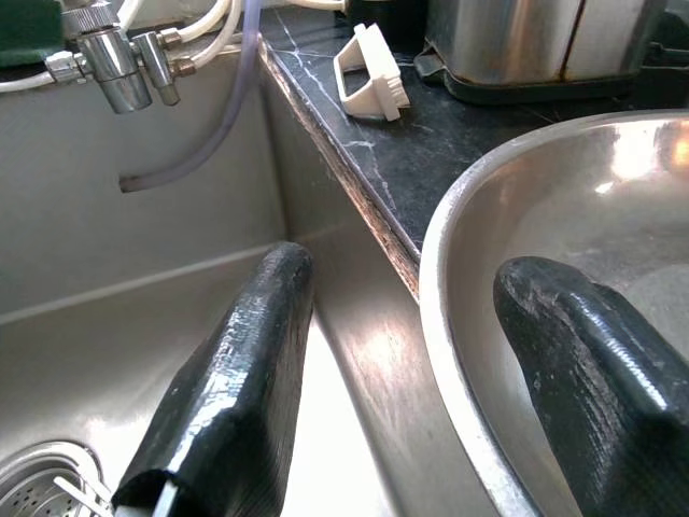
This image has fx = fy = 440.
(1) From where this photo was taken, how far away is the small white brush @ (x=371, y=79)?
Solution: Somewhere near 21.5 cm.
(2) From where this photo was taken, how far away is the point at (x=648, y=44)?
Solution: Somewhere near 22.5 cm.
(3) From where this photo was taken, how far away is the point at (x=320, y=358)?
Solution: Somewhere near 38.4 cm.
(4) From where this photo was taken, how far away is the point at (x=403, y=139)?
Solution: Somewhere near 21.1 cm.
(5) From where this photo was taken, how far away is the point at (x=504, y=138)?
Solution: Somewhere near 20.8 cm.
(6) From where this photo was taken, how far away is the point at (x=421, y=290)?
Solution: Somewhere near 10.4 cm.
